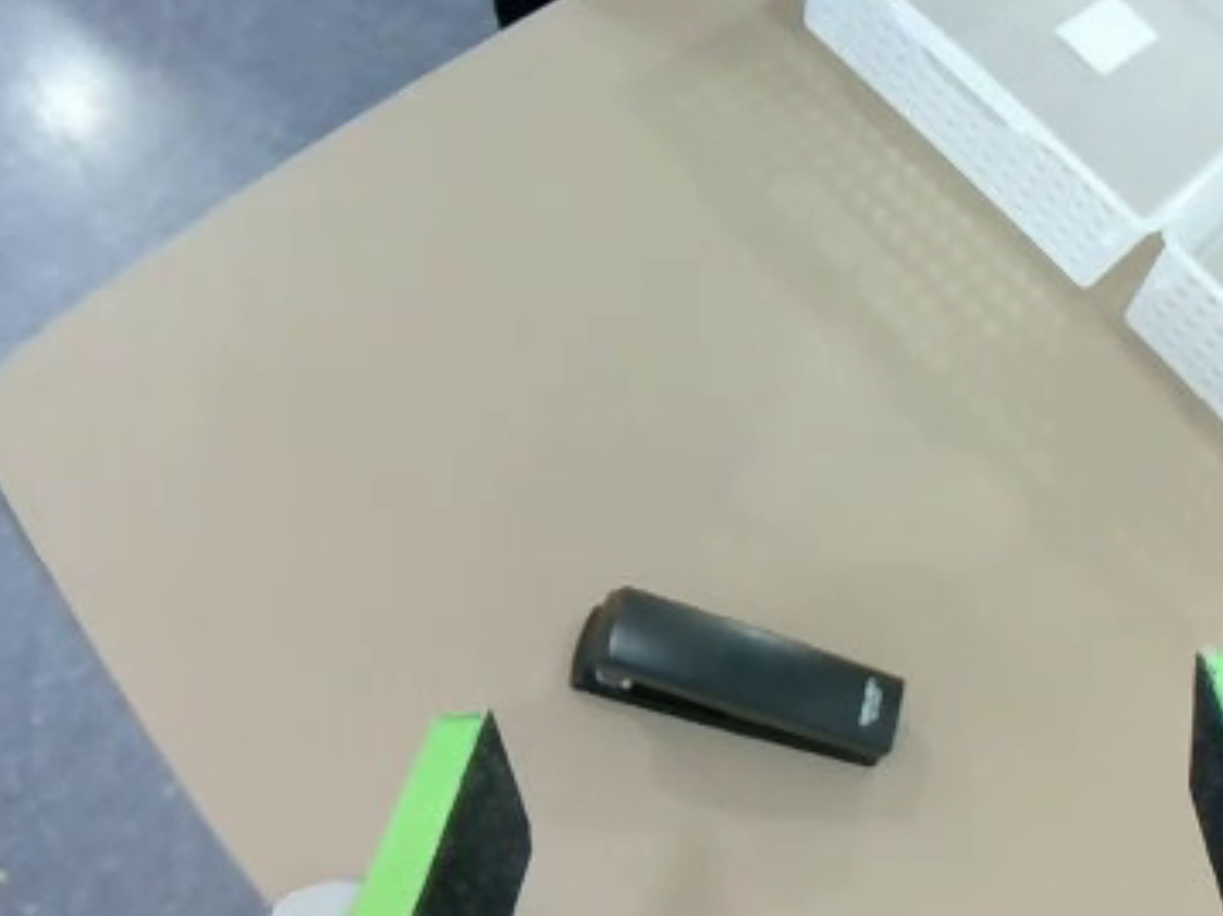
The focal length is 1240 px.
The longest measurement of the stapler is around 11.7 centimeters.
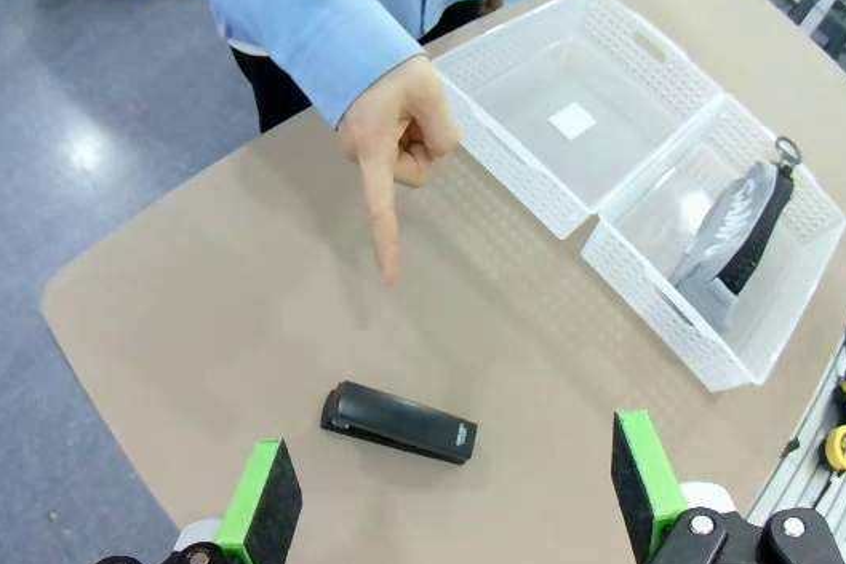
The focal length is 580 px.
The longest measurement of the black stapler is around 11.7 centimeters.
